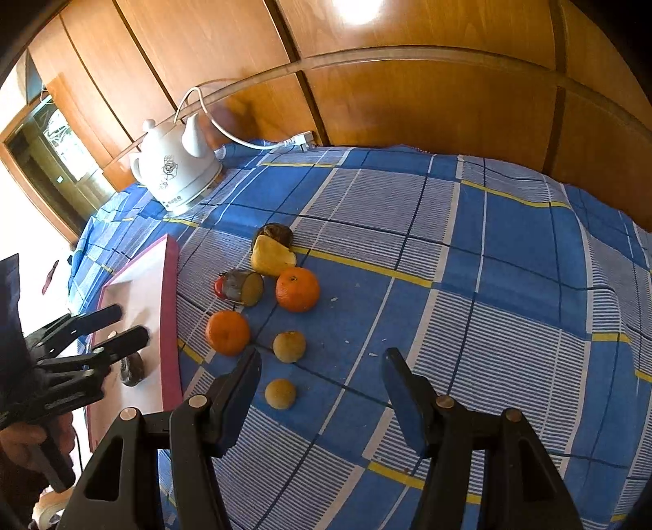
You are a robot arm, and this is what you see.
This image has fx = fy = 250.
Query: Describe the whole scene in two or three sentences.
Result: A surface covered with a checked cloth holds a white kettle with a plug and cord, a shallow tray, and a loose group of orange, brown, yellow and dark round items. Curved wooden panels stand behind it. Black gripper parts reach in from the bottom and left, and part of a hand shows at the lower left.
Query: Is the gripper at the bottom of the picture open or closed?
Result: It is open.
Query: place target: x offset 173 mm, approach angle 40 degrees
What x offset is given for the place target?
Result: 173 mm
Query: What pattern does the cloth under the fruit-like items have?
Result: It has a plaid pattern of blue and pale checks with thin yellow lines.
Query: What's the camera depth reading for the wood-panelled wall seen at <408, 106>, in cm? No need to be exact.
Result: The camera sees the wood-panelled wall seen at <408, 106> at a depth of 28 cm.
